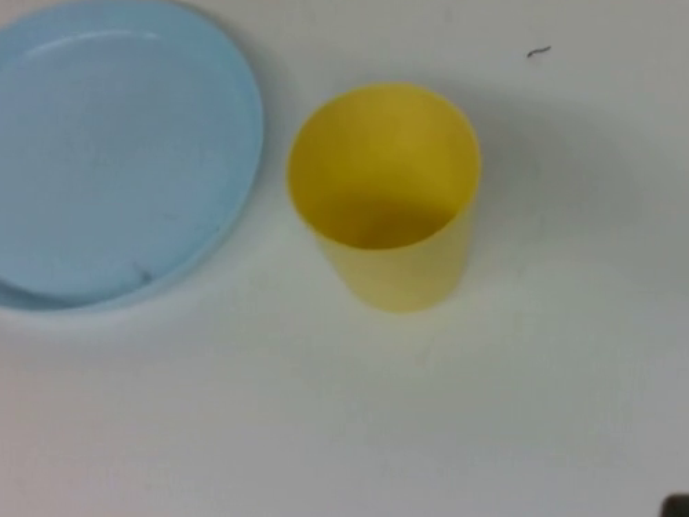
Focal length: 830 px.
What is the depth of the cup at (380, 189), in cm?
36.4
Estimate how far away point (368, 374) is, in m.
0.38
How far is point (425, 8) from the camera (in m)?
0.45
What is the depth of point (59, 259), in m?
0.42
